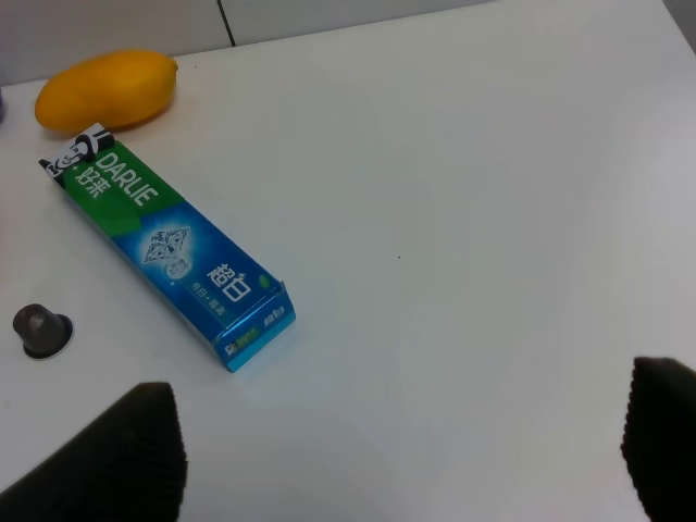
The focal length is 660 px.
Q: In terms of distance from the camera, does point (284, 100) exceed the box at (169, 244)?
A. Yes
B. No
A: A
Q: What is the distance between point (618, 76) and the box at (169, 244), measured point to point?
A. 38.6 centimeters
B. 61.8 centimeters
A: A
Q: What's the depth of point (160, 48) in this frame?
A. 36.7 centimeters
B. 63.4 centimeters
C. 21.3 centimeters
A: B
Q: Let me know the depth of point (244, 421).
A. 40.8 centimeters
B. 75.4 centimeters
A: A
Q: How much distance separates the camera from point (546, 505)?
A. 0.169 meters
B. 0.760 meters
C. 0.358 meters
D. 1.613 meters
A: C
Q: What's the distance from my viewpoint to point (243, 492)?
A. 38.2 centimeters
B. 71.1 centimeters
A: A
